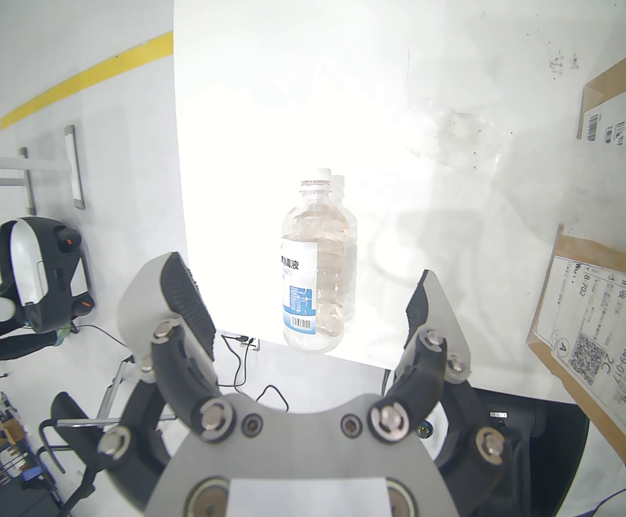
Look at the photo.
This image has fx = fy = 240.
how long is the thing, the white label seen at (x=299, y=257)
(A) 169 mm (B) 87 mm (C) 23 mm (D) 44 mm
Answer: (B)
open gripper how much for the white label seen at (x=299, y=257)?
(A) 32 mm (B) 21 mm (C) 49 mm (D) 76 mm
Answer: (A)
